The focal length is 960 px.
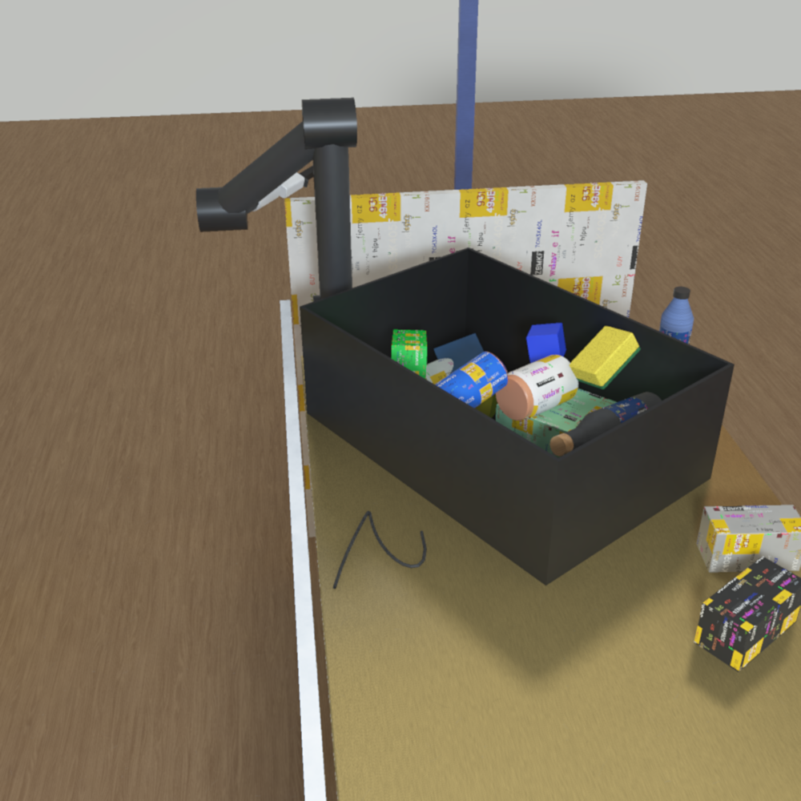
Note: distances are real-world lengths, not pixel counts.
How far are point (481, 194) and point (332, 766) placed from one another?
3.902ft

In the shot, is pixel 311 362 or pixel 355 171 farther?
pixel 355 171

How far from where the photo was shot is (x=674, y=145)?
516.1 centimetres

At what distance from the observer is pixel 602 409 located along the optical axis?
146.2 centimetres

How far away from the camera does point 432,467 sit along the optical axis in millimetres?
1502

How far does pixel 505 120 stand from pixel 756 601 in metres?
4.731

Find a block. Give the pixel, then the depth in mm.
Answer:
(545, 341), 1621 mm

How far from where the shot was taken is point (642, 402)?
1.502m

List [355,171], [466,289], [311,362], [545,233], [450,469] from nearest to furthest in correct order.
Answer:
[450,469], [311,362], [466,289], [545,233], [355,171]

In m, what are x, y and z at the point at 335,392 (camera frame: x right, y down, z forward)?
(-0.113, -0.015, 1.661)

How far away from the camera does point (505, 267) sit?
1.797m

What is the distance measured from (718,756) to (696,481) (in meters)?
0.530

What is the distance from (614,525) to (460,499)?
0.774ft

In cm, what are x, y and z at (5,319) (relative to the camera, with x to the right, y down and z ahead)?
(-143.1, -29.4, 346.2)

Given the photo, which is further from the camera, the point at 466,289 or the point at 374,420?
the point at 466,289

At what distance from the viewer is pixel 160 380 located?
121.73 inches

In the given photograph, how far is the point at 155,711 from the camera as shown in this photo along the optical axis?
77.35 inches

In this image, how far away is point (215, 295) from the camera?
3.616m

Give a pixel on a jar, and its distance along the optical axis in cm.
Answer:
[537,388], 153.5 cm
